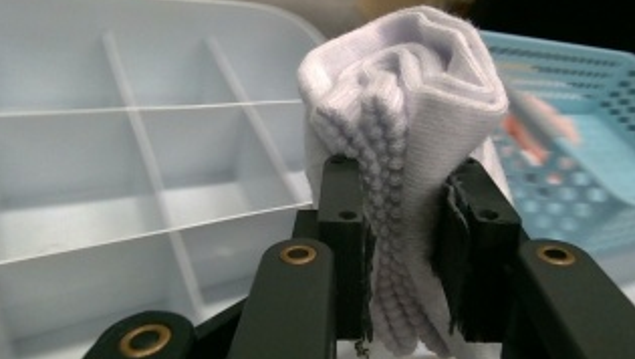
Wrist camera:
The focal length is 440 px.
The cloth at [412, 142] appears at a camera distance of 9.4 centimetres.
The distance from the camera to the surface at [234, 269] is 22.4 centimetres.
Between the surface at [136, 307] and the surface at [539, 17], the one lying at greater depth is the surface at [539, 17].
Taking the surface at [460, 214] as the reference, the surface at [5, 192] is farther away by 14.8 centimetres.
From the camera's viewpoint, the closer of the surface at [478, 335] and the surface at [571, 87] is the surface at [478, 335].
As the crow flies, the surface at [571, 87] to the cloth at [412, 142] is 49.4 centimetres.
